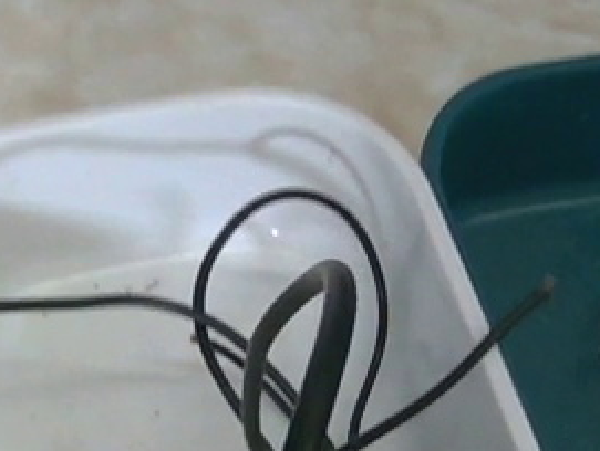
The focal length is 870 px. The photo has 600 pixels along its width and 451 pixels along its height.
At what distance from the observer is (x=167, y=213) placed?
0.292m

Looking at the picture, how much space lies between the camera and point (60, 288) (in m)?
0.294

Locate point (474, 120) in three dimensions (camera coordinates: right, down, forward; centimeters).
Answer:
(5.6, -3.3, 29.2)

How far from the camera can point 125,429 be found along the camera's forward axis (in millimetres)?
270

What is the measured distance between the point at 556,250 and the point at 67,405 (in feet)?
0.612

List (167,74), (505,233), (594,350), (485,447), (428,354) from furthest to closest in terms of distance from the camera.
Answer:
(167,74)
(505,233)
(594,350)
(428,354)
(485,447)

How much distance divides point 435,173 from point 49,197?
0.119 m

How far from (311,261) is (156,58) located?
0.406 feet

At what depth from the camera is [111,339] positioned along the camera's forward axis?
288 millimetres

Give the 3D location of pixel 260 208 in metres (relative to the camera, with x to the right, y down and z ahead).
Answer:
(-0.013, -0.005, 0.288)

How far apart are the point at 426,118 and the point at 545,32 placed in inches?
3.17

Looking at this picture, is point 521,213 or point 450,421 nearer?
point 450,421

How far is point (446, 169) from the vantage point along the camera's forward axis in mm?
293

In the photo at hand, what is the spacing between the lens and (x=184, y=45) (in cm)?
37.6

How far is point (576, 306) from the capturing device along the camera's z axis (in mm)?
319

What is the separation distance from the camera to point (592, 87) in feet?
1.004

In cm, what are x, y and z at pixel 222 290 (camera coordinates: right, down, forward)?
(-2.7, 2.3, 30.1)

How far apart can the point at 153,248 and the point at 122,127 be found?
0.052 m

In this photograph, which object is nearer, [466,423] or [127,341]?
[466,423]

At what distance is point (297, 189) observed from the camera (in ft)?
0.928

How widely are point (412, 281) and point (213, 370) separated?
71 mm

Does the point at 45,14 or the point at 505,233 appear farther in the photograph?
the point at 45,14

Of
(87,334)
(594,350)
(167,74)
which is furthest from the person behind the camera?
(167,74)
